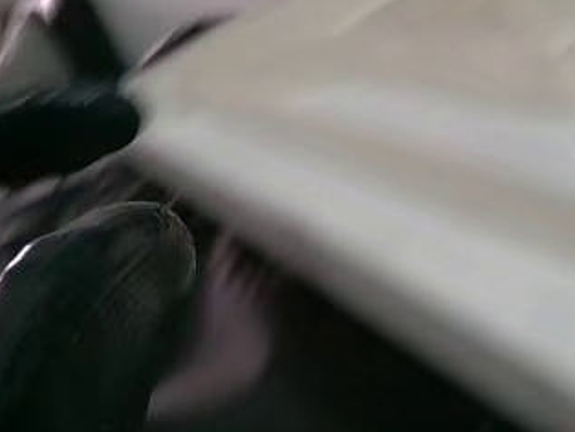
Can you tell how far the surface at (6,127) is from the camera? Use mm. 224
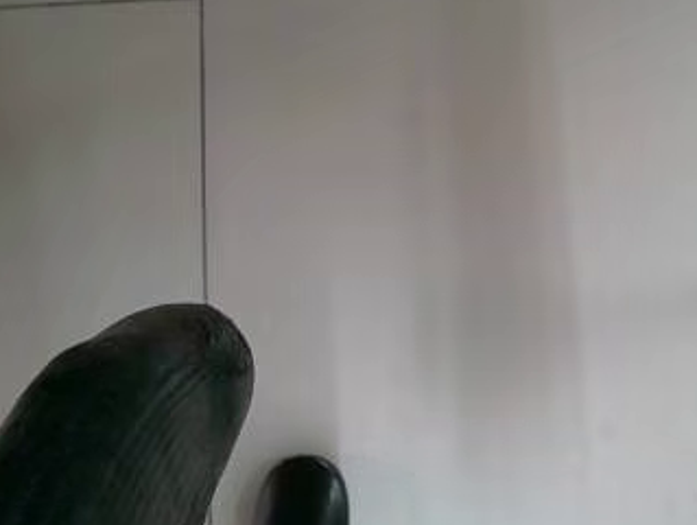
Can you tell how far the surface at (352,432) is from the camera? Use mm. 682
